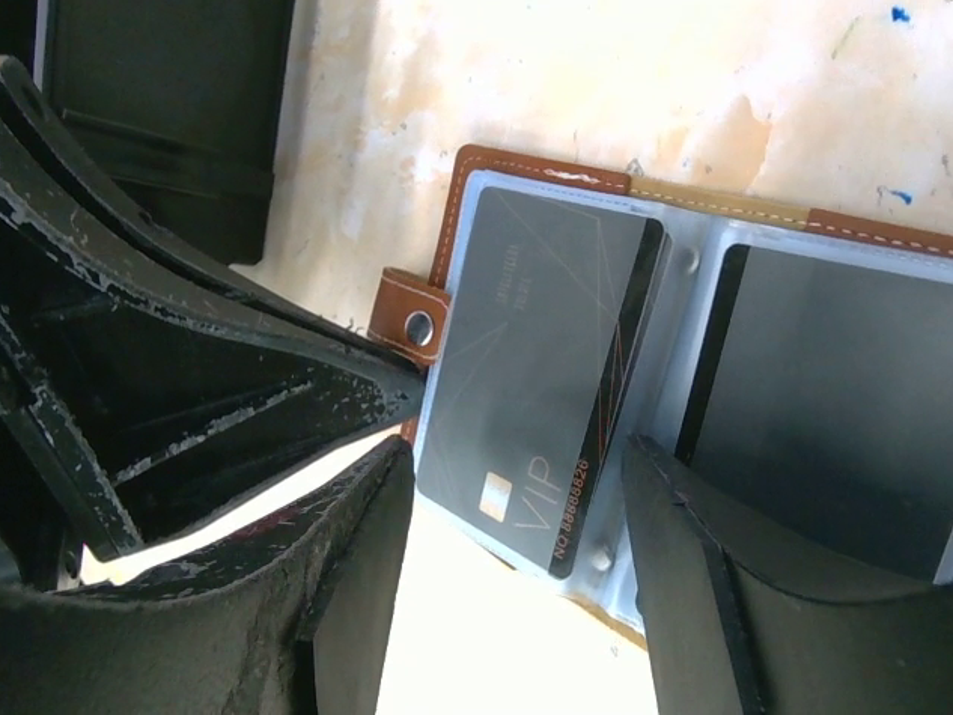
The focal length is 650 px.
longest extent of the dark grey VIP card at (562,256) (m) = 0.086
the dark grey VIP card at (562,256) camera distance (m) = 0.155
